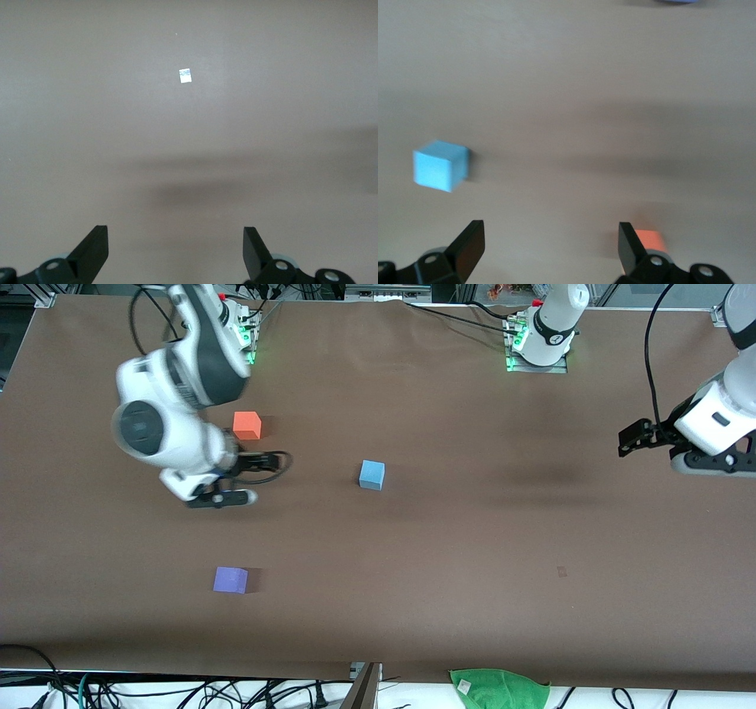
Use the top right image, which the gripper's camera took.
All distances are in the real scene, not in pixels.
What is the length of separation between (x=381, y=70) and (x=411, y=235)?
358 millimetres

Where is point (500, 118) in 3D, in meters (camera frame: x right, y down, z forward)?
(-0.119, -0.043, 0.397)

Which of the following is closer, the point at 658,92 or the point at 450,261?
the point at 450,261

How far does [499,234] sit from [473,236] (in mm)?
393

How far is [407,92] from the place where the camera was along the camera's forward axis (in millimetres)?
397

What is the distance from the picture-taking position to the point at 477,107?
395 mm

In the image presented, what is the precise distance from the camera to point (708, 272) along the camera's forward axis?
0.305ft

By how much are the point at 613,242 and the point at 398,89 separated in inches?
19.47

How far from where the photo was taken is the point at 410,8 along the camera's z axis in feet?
1.150

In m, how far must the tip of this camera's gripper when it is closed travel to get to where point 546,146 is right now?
0.250

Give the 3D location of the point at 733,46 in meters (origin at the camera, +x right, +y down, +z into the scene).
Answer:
(0.237, -0.138, 0.325)

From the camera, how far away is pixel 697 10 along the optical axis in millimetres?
315

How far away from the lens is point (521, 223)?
472mm

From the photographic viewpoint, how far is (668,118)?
36.9 cm

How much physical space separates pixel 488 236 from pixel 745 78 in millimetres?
552

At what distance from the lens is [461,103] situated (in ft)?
1.295

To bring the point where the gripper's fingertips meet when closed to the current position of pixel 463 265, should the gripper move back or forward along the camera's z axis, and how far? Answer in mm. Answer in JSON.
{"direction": "back", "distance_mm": 43}

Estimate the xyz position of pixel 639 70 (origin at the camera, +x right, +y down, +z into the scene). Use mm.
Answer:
(109, -111, 348)

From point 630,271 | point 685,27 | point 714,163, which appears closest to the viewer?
point 630,271

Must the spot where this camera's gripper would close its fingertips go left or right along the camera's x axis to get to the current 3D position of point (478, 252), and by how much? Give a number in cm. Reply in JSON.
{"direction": "left", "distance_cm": 4.5}

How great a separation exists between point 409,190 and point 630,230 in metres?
0.500

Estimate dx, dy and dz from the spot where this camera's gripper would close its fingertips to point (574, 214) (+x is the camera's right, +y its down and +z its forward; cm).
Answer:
(2.2, 8.1, 28.7)

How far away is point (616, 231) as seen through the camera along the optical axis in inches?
17.92

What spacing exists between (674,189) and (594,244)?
19.4 centimetres

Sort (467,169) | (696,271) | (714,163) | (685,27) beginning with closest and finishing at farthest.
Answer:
(696,271) → (685,27) → (714,163) → (467,169)

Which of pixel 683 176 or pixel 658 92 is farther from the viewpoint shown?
pixel 683 176

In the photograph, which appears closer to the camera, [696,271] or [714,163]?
[696,271]
